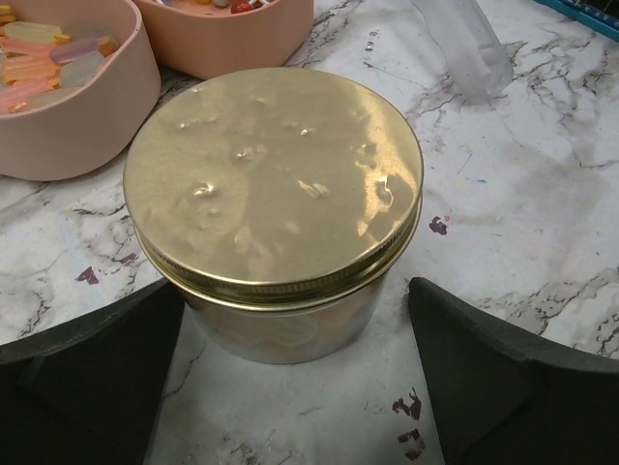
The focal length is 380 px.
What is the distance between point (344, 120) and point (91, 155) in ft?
0.425

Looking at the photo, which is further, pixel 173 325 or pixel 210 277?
pixel 173 325

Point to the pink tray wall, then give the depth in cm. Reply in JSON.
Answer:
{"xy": [77, 126], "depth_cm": 15.9}

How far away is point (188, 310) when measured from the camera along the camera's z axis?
15.0 centimetres

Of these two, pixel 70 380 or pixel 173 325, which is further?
pixel 173 325

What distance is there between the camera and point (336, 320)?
0.364ft

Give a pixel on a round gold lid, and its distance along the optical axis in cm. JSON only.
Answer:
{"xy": [276, 179], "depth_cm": 9.7}

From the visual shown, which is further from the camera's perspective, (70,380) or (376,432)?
(376,432)

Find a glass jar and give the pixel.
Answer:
[280, 325]

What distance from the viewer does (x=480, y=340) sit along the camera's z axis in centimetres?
8.6

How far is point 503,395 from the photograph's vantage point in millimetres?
76

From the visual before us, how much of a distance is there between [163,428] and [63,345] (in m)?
0.063

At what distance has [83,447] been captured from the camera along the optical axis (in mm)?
84

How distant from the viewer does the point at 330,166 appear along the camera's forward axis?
0.326 feet

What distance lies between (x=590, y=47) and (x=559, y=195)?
5.50 inches

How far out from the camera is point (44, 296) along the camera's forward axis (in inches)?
6.00

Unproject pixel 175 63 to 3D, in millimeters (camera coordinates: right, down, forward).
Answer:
(-78, -99, 215)

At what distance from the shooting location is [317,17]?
0.866 feet

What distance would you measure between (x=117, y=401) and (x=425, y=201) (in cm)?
14.6

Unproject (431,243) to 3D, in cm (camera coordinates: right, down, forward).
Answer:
(5.3, 0.3, 16.8)
